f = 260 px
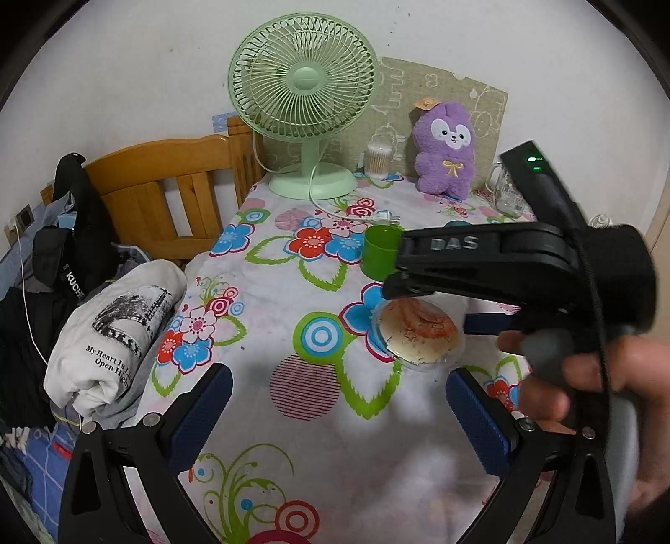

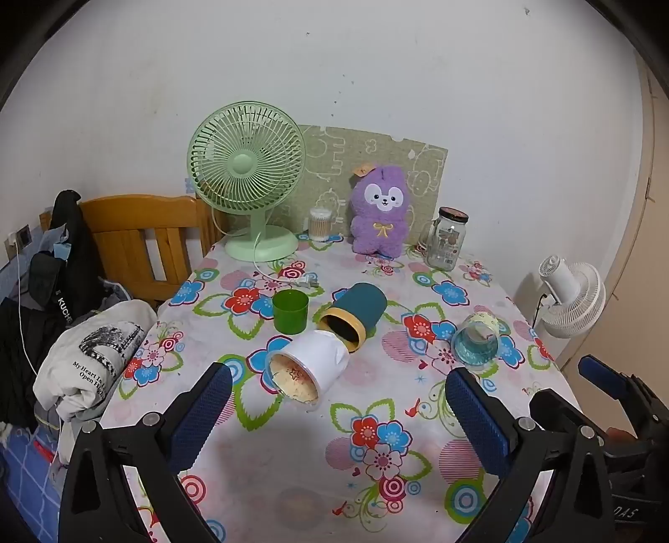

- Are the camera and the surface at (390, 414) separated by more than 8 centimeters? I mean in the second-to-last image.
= yes
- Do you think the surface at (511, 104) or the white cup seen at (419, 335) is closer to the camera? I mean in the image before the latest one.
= white cup seen at (419, 335)
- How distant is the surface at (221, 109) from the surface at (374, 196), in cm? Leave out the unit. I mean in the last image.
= 38
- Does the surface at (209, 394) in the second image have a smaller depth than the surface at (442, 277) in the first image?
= yes
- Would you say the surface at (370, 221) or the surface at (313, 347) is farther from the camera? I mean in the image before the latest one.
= surface at (370, 221)
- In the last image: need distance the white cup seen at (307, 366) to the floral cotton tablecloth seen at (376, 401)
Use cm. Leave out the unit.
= 11
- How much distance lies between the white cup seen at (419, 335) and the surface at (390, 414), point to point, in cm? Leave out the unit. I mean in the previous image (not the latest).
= 7
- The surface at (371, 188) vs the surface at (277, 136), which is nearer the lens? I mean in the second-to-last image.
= surface at (277, 136)
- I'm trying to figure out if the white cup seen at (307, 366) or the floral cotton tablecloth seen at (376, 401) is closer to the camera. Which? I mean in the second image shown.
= white cup
